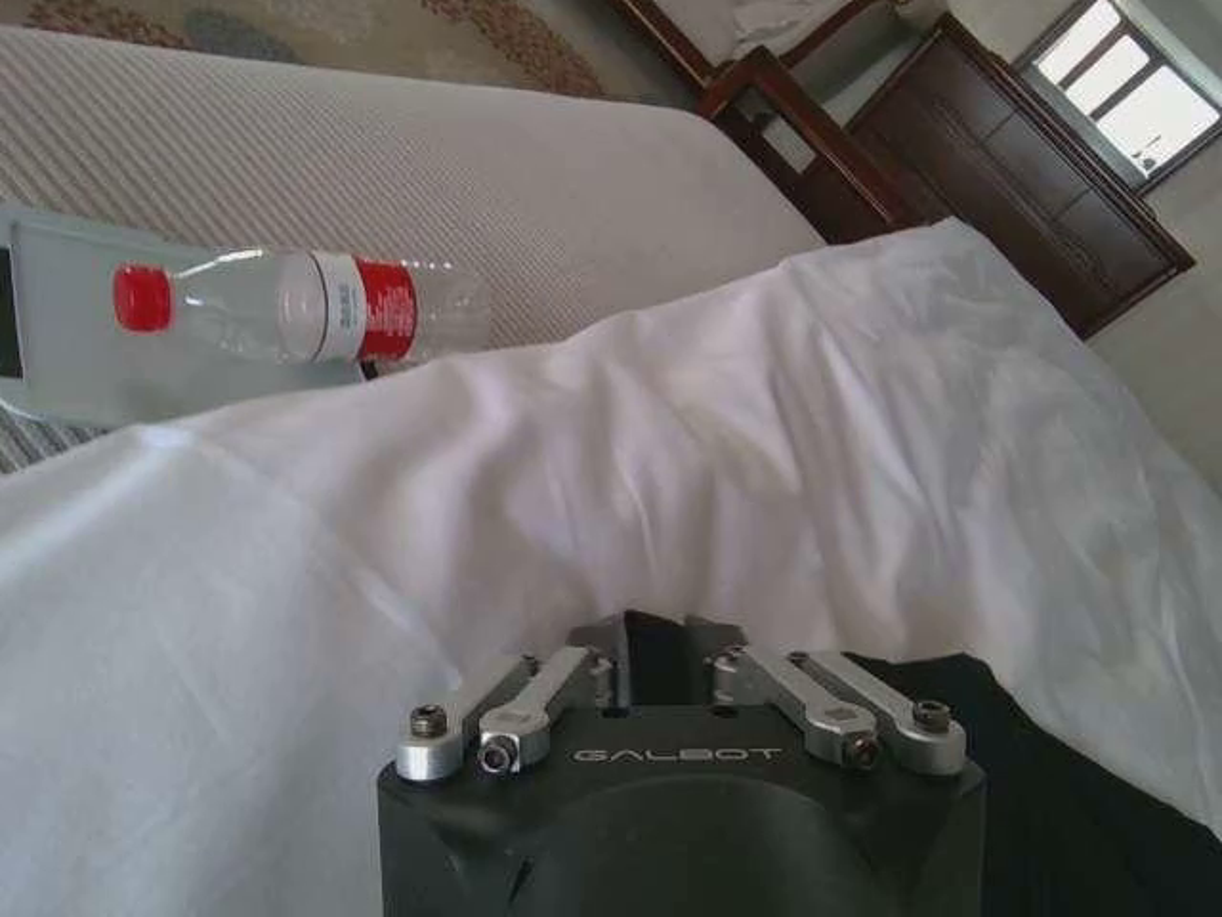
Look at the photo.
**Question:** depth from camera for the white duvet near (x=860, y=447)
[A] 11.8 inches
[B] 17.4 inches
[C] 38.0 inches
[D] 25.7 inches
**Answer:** [B] 17.4 inches

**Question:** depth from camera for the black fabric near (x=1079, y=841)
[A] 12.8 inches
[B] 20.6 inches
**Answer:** [A] 12.8 inches

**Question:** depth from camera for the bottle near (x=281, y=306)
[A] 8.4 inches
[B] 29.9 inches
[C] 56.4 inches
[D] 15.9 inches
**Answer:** [D] 15.9 inches

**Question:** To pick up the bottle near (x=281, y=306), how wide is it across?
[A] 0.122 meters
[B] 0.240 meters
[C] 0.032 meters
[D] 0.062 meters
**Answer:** [D] 0.062 meters

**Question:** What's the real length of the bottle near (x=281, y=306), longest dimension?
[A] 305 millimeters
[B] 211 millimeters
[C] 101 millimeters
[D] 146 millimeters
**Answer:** [B] 211 millimeters

